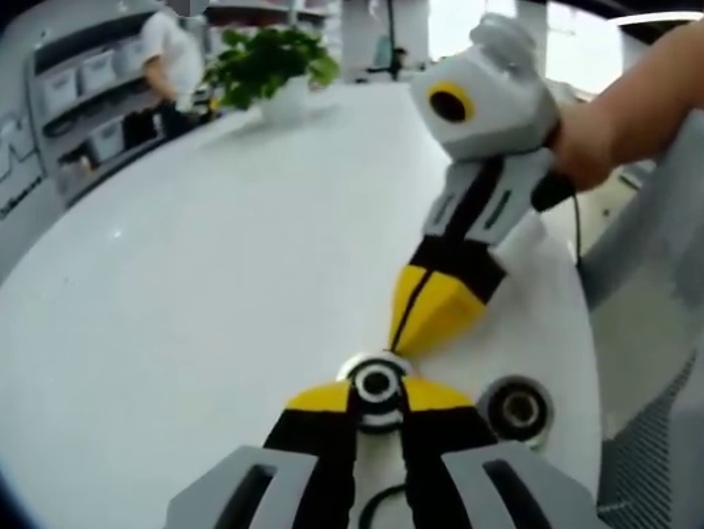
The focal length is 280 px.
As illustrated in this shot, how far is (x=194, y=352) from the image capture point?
0.555ft

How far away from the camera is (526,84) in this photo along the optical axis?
0.101 meters

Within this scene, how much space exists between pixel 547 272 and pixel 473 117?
0.468 feet

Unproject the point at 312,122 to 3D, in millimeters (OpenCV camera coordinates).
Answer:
(-103, -353, 633)

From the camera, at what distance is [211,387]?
14.8 cm

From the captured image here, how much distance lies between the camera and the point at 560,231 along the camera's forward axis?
223mm

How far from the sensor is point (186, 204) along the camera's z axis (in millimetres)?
359

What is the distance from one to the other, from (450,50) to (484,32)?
4.827 meters

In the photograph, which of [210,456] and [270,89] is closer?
[210,456]

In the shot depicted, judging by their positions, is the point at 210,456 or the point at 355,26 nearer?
the point at 210,456

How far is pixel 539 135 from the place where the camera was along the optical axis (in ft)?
0.360

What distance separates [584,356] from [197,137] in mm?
1084

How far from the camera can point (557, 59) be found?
2.626 metres

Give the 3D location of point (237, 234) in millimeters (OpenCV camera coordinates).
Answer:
(-120, -31, 275)

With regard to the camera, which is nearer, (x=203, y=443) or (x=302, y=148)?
(x=203, y=443)

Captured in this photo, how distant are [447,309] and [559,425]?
0.099 metres

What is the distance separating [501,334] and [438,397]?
0.090 metres

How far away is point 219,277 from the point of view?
0.227m

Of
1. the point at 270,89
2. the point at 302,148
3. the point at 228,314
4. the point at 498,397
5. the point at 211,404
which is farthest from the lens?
the point at 270,89

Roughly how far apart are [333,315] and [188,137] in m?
1.046

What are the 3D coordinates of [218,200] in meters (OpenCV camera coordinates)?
(-0.186, -0.087, 0.348)

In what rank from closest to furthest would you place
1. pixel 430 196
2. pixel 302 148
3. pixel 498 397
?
1. pixel 498 397
2. pixel 430 196
3. pixel 302 148

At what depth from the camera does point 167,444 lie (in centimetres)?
11.7
